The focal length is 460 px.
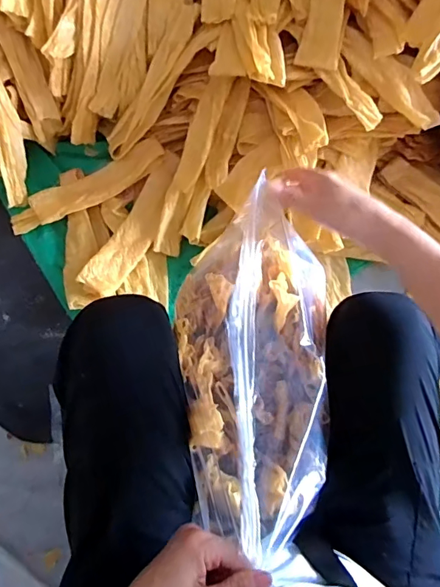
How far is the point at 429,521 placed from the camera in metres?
0.445

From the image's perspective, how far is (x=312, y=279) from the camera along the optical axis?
51.2 cm

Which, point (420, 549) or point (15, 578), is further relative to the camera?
point (15, 578)

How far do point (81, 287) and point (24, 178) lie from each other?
26.6 centimetres

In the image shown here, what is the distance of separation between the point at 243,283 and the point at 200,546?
0.244 m

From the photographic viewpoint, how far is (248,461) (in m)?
0.396

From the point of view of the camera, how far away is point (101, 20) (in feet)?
2.669

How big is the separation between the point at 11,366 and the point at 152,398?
0.502 meters

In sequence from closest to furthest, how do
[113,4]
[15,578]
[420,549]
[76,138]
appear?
[420,549] < [15,578] < [113,4] < [76,138]

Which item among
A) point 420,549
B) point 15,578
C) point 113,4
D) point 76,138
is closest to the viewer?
point 420,549

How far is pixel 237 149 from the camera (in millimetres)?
842

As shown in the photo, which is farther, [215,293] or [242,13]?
[242,13]

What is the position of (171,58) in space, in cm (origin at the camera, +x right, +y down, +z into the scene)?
(-9.4, -45.2, 87.7)

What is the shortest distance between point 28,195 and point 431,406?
82.6cm

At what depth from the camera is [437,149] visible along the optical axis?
2.954 ft

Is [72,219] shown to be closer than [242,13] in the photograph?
No

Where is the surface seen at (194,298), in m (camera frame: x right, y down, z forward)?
(-0.029, 0.006, 0.518)

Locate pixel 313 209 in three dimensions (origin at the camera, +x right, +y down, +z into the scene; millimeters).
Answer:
(89, -80, 432)

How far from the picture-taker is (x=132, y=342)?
45.9cm

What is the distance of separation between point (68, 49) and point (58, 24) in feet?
0.131

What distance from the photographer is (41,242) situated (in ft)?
2.997

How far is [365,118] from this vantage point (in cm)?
73.6

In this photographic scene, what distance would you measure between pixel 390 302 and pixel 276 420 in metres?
0.175
